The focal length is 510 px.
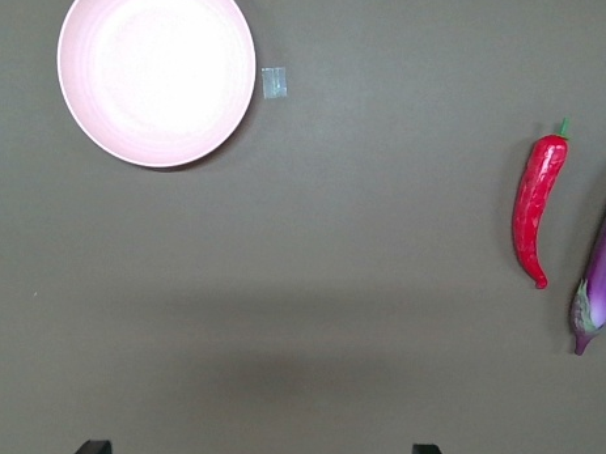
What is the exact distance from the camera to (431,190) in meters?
0.539

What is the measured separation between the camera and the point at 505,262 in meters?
0.545

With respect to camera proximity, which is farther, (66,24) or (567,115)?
(567,115)

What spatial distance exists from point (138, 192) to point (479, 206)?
1.185ft

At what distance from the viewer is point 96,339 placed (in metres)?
0.547

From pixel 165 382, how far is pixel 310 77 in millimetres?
363

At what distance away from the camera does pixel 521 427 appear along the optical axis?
55.7cm

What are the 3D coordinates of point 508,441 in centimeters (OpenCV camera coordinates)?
(23.2, 24.3, 55.8)

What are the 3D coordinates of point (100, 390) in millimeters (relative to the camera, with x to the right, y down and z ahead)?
(-227, 183, 550)

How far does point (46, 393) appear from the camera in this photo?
21.71 inches

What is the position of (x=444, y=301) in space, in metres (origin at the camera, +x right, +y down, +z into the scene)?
(0.153, 0.081, 0.548)

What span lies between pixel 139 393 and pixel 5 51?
15.20 inches

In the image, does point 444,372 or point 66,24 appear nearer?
point 66,24

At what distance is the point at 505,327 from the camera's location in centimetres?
55.0

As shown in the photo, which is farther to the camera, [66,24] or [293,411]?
[293,411]

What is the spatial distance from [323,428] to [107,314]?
0.271 m

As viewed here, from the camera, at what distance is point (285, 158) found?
0.536m

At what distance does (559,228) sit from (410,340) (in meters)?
0.199

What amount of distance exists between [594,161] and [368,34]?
27.1cm

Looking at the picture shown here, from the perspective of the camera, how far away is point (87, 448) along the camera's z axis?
136 mm

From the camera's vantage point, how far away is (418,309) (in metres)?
0.548
